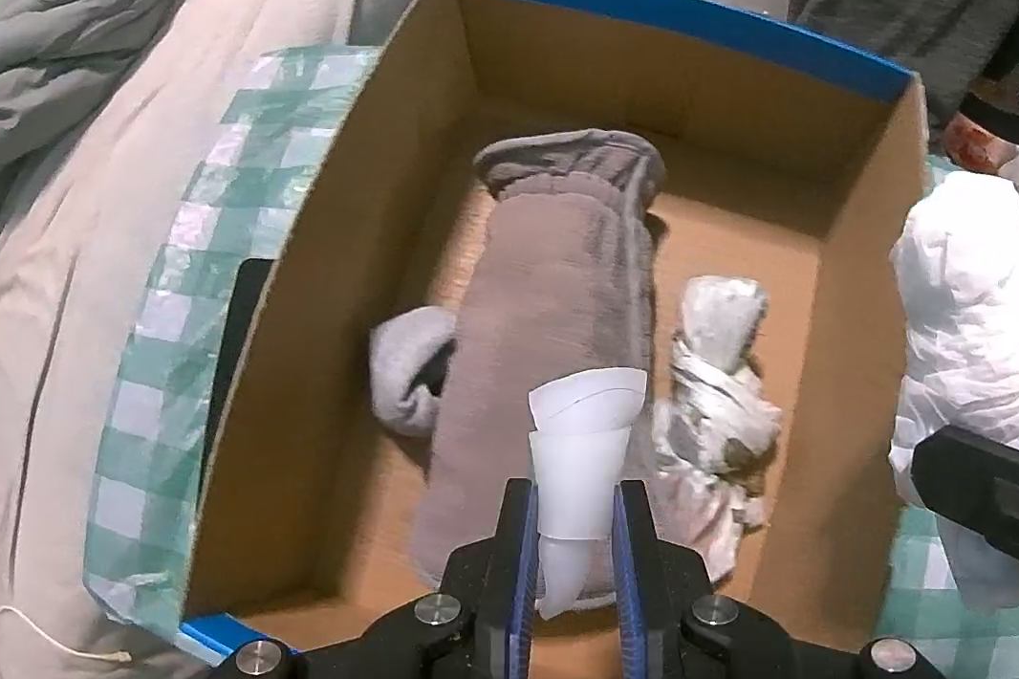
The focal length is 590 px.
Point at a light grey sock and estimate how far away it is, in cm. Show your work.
Position in the image: (412, 370)
Opposite edges: (390, 429), (421, 307)
Apparent span = √((421 − 390)² + (429 − 307)²) = 126 px
Actual span ≈ 5.7 cm
Distance = focal length × actual span ÷ apparent span = 590 × 5.7 ÷ 126 = 26.7 cm
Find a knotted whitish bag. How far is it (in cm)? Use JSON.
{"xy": [716, 386], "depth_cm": 25.0}
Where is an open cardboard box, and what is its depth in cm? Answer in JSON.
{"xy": [667, 16], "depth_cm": 23.0}
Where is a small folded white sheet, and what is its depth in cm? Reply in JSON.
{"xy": [582, 455], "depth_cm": 11.8}
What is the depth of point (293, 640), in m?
0.188
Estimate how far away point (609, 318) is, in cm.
23.5
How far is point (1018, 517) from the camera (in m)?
0.078
